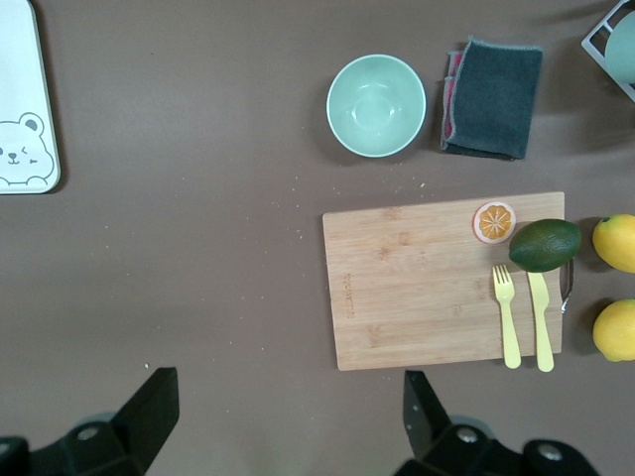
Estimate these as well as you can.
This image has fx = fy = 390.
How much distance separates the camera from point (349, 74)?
471 mm.

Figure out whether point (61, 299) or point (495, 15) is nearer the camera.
Point (495, 15).

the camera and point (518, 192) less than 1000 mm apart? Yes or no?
Yes.

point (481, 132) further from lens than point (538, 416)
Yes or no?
No.

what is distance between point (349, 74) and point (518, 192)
281 mm.

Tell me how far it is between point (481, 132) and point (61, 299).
654 mm.

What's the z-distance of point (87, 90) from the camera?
527 mm.

